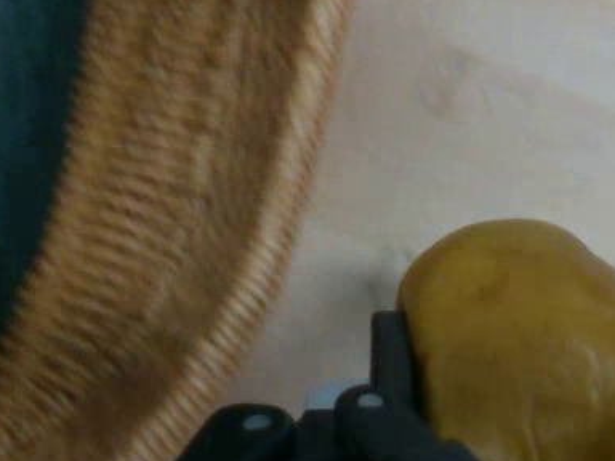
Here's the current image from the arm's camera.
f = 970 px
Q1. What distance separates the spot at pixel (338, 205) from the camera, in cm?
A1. 31.9

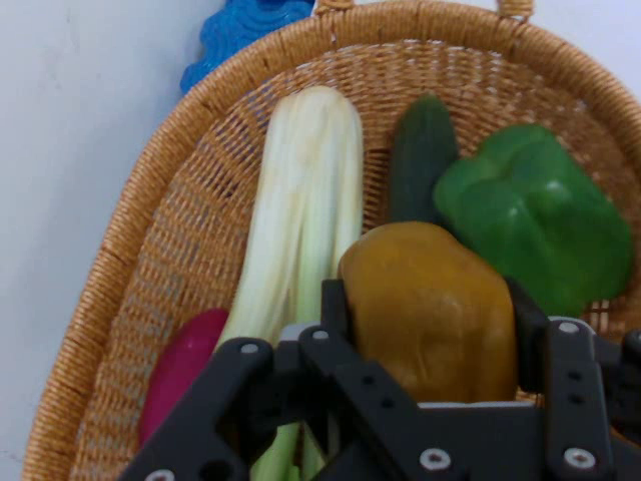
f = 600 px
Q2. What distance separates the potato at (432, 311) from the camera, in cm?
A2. 16.6

